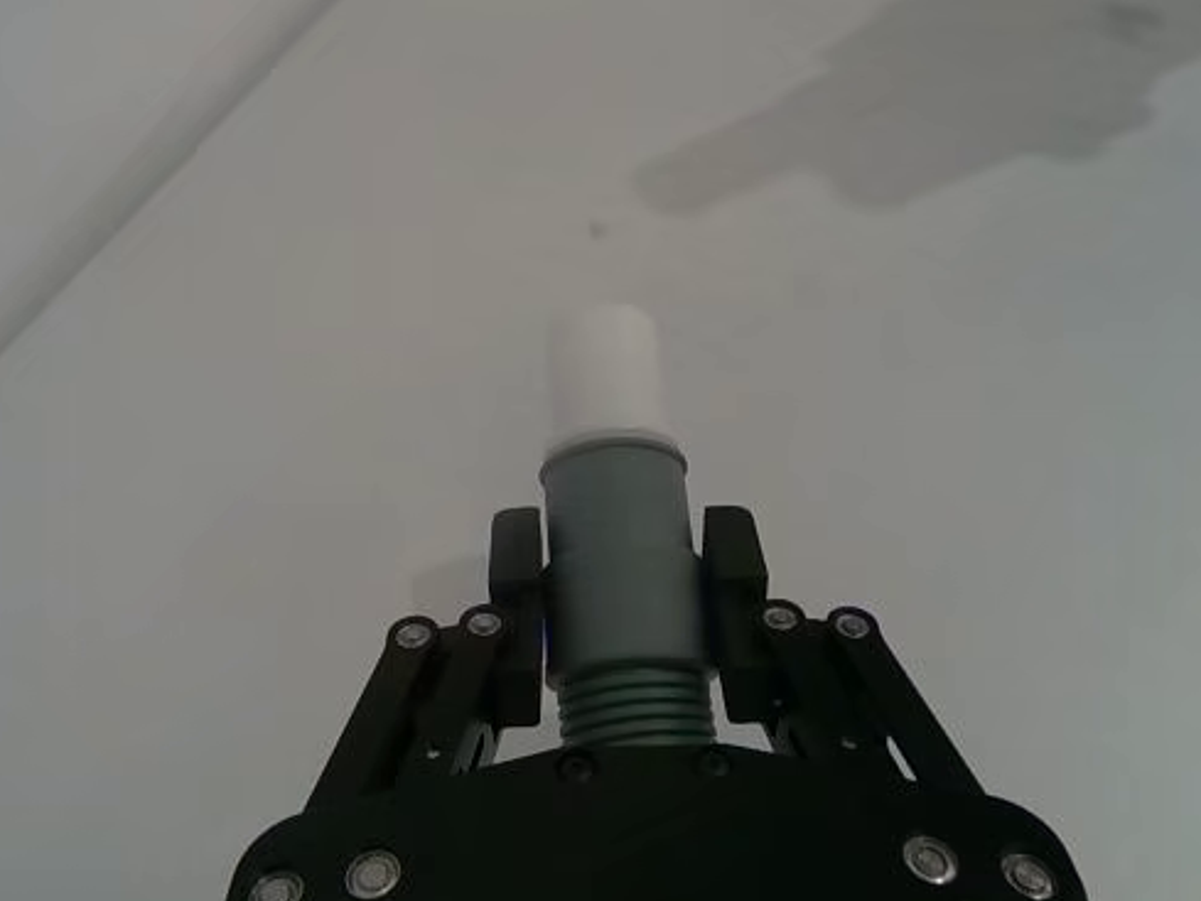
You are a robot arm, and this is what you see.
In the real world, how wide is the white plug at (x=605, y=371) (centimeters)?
Approx. 2.1 cm
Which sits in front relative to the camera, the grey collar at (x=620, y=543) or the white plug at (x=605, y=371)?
The grey collar
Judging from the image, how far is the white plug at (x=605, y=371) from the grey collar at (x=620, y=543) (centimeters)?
Approx. 3.7 cm
